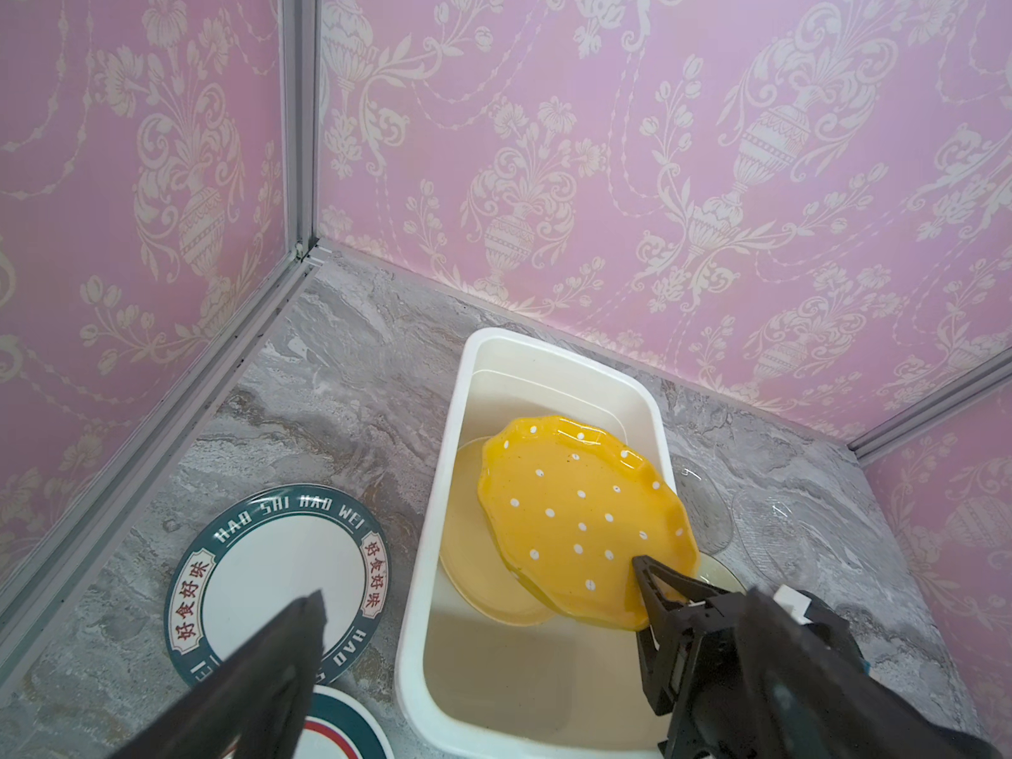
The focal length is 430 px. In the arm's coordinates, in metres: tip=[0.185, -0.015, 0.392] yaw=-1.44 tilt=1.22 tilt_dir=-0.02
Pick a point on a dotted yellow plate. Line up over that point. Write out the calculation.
Dotted yellow plate: at (579, 503)
Where the gripper would land: (354, 739)
Gap right in the image ≈ 0.139 m
Gap up in the image ≈ 0.145 m
Image right, in the arm's axes = (cos(yaw), sin(yaw)) = (cos(-1.44), sin(-1.44)) = (0.130, -0.991)
Image up, in the arm's axes = (-sin(yaw), cos(yaw)) = (0.991, 0.130)
Move = gap right * image right + gap up * image up = 0.139 * (0.130, -0.991) + 0.145 * (0.991, 0.130) = (0.162, -0.119) m
New position = tip + move = (0.185, -0.015) + (0.162, -0.119) = (0.347, -0.134) m
Length of the move = sqrt(0.162^2 + (-0.119)^2) = 0.201 m
Lined up to begin with (within 0.02 m)? 0.201 >= 0.02, so no
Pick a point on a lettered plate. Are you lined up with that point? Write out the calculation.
Lettered plate: at (296, 541)
Where the gripper would land: (354, 739)
Gap right in the image ≈ -0.090 m
Gap up in the image ≈ 0.146 m
Image right, in the arm's axes = (cos(yaw), sin(yaw)) = (cos(-1.44), sin(-1.44)) = (0.130, -0.991)
Image up, in the arm's axes = (-sin(yaw), cos(yaw)) = (0.991, 0.130)
Move = gap right * image right + gap up * image up = -0.090 * (0.130, -0.991) + 0.146 * (0.991, 0.130) = (0.133, 0.108) m
New position = tip + move = (0.185, -0.015) + (0.133, 0.108) = (0.318, 0.093) m
Length of the move = sqrt(0.133^2 + 0.108^2) = 0.171 m
Lined up (within 0.02 m)? 0.171 >= 0.02, so no
